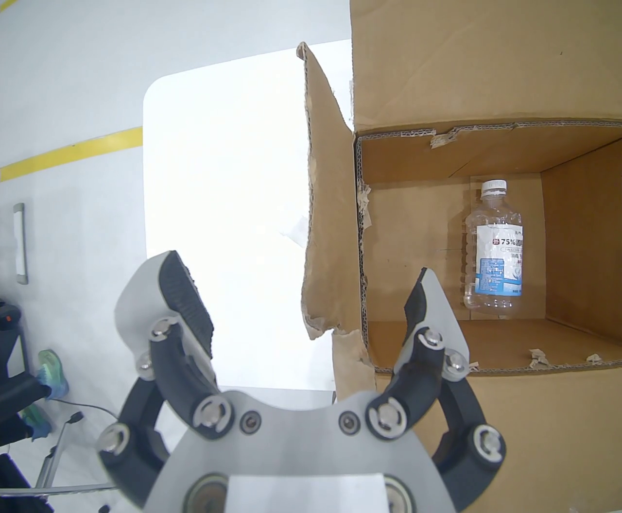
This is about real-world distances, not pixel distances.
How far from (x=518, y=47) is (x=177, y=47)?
4.880 feet

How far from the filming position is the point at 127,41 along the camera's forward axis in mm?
1118

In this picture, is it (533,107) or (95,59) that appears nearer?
(533,107)

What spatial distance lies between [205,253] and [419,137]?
14.54 inches

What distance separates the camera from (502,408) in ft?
0.633

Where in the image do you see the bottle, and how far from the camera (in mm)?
(492, 247), 293 mm

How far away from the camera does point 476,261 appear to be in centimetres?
31.6

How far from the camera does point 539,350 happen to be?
0.705 ft

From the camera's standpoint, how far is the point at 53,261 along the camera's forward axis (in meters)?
1.198

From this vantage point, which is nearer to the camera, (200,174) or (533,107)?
(533,107)

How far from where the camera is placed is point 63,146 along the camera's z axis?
1191mm

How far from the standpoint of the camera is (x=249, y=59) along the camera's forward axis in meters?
0.399

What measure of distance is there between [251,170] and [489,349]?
423mm

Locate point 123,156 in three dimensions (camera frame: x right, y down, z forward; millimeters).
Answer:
(-906, -514, 1126)

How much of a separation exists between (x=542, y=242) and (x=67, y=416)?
2.148 m

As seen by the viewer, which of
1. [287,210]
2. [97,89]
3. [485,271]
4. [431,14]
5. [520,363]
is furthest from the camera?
[97,89]

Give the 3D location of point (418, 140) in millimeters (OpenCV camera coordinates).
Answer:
(117, -119, 230)

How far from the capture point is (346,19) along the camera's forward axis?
0.955m
